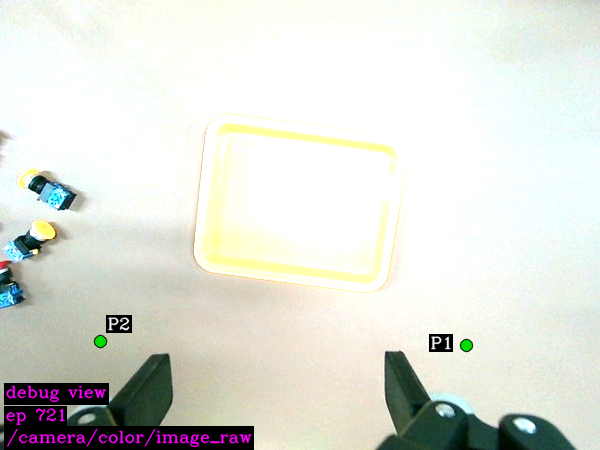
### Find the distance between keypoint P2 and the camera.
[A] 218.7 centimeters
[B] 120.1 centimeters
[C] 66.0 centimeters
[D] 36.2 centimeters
[C] 66.0 centimeters

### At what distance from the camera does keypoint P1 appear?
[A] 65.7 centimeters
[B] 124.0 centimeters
[A] 65.7 centimeters

